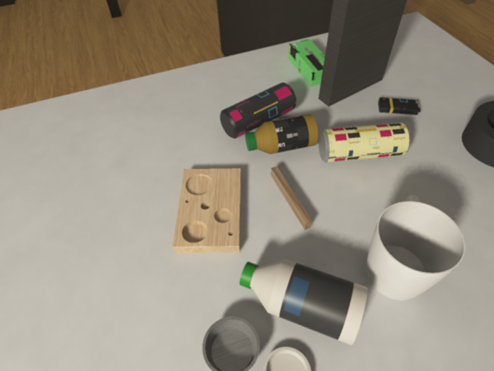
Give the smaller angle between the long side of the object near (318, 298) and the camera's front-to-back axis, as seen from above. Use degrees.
66
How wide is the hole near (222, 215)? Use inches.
1.0
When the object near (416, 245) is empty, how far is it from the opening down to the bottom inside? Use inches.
3.5
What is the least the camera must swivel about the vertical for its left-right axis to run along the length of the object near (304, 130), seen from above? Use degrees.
13
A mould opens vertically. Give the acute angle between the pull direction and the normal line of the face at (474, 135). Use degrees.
90
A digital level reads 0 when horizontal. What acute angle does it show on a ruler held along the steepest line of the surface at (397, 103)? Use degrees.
0
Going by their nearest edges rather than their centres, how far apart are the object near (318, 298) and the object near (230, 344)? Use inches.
0.9
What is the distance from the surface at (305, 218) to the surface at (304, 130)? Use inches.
5.9
